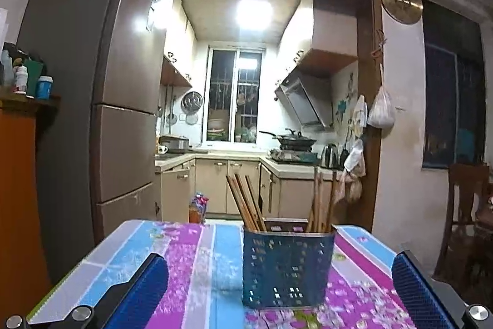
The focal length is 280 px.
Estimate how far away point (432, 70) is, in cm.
175.4
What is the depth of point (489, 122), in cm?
191.2
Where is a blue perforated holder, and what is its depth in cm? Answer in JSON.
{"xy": [287, 267], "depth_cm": 41.8}
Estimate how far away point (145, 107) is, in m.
1.168
